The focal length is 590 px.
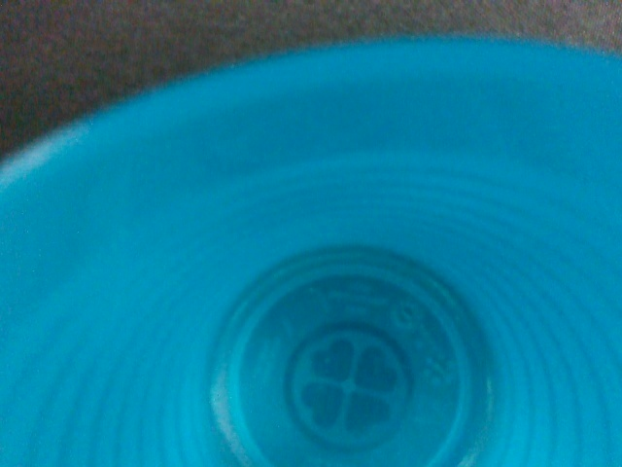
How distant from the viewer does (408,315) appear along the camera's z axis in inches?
4.32

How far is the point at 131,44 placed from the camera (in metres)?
0.11

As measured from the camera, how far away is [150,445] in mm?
83

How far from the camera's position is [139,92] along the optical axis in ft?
0.36

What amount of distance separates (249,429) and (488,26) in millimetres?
87

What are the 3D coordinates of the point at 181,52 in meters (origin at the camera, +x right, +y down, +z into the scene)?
(-0.025, -0.034, 0.111)

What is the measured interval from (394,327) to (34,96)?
8.0 cm

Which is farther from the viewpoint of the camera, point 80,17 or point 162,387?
point 80,17

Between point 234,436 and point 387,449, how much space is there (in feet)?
0.09

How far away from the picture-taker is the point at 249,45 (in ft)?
0.36

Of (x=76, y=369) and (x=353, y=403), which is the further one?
(x=353, y=403)

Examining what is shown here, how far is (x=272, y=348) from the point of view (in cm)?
11.0

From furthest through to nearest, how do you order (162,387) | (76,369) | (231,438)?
1. (231,438)
2. (162,387)
3. (76,369)

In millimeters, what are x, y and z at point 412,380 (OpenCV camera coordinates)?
(19, 27, 109)

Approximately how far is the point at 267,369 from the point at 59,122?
0.198ft

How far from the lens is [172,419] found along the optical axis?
0.301 feet

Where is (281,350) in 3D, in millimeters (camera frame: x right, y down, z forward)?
(-6, 22, 110)

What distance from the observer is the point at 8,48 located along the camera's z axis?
0.11 meters

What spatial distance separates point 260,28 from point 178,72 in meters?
0.02

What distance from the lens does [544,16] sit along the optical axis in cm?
11.0

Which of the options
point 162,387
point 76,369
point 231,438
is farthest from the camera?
point 231,438
